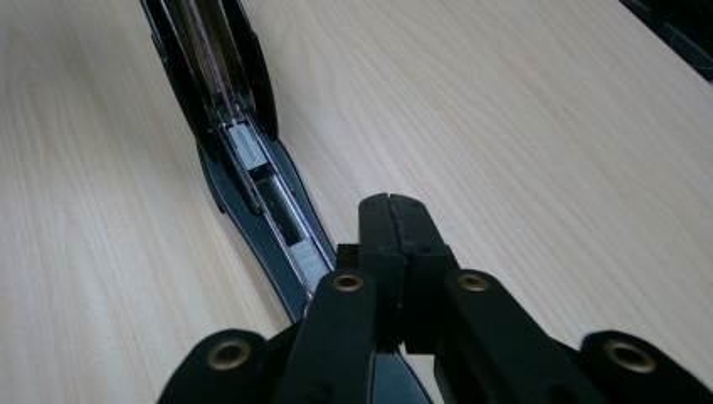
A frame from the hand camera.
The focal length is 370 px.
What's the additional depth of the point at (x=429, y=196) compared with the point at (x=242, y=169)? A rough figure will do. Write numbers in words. Fifty-eight millimetres.
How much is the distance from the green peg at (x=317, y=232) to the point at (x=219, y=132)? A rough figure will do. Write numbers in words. Can't see any green peg.
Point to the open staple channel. (x=253, y=169)
